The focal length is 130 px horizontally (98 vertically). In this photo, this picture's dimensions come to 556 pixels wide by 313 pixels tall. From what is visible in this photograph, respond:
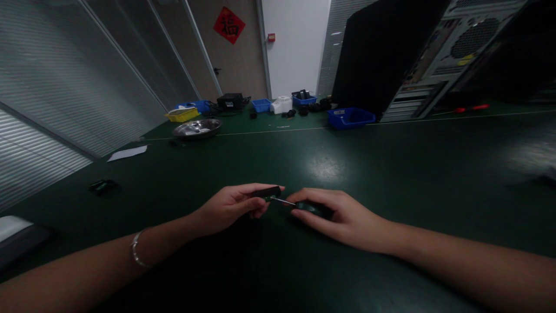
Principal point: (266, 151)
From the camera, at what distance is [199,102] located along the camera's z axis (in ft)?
3.005

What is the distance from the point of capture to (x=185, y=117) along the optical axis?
757mm

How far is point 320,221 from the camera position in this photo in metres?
0.166

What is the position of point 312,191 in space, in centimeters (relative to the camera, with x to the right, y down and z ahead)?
(6.4, 7.4, 18.7)

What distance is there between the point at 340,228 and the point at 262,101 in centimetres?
87.5

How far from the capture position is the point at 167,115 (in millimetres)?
735

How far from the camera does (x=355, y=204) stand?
0.170 meters

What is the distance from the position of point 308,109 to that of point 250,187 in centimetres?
62.5

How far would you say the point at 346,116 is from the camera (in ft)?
1.766

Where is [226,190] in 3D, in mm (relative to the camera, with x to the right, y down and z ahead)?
(-62, 79, 205)

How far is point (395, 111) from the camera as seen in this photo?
0.477 m

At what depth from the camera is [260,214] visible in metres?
0.203

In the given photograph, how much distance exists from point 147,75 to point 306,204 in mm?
2694

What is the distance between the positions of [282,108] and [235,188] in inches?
24.64

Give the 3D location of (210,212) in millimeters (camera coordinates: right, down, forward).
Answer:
(-79, 115, 188)

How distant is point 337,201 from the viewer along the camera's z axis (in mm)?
169

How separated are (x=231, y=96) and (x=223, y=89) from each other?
7.856 ft
